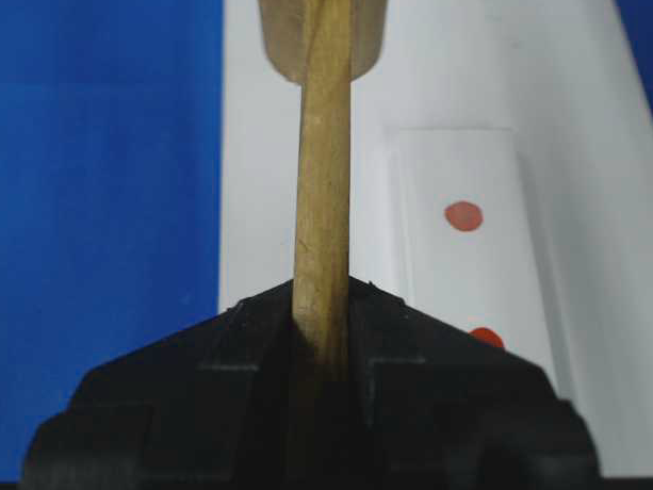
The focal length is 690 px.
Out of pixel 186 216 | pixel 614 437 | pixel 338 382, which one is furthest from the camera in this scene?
pixel 186 216

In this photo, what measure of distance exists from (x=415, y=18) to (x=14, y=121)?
0.221 metres

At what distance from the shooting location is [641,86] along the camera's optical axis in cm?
36.4

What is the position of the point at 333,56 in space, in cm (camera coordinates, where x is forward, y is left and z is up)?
(13.9, -0.1, 3.8)

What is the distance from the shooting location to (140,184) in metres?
0.340

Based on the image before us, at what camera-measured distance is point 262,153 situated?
1.123 ft

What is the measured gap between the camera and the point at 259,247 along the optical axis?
318 millimetres

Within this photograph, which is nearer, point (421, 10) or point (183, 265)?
point (183, 265)

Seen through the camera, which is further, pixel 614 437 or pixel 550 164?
pixel 550 164

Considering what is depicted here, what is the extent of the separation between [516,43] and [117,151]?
21.8 cm

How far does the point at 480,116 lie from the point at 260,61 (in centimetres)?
11.9

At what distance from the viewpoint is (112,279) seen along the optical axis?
0.316 metres

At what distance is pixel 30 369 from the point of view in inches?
11.70

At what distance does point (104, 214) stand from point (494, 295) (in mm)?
185

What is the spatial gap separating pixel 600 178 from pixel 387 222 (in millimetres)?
108

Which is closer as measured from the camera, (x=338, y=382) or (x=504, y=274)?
(x=338, y=382)

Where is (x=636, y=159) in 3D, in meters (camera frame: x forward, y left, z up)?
(0.342, -0.153, 0.042)

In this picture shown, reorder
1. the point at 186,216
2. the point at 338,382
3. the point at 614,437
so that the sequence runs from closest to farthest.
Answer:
the point at 338,382 < the point at 614,437 < the point at 186,216

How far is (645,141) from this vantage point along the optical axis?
34.8 cm

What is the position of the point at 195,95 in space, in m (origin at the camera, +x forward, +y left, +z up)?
(0.364, 0.069, 0.079)

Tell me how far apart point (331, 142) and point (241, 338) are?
0.049 m

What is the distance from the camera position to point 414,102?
35.7cm

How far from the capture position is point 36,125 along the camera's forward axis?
35.7cm
